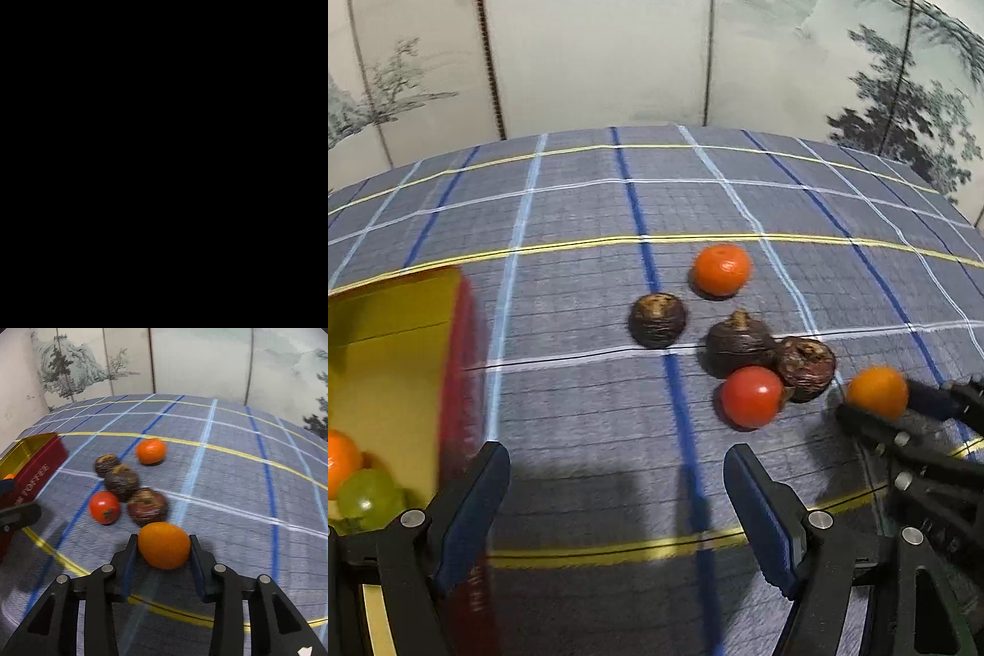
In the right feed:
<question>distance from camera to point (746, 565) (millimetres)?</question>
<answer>It's 130 millimetres away.</answer>
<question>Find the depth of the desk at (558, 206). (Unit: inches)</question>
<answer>12.1 inches from the camera.</answer>
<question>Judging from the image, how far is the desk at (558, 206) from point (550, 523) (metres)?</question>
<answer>Roughly 0.269 metres in a straight line.</answer>
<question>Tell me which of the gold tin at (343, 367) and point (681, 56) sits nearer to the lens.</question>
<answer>The gold tin at (343, 367) is nearer.</answer>
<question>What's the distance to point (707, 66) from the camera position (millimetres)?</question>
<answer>Point (707, 66) sits about 657 millimetres away.</answer>
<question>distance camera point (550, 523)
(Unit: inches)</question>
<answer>Depth: 5.4 inches.</answer>
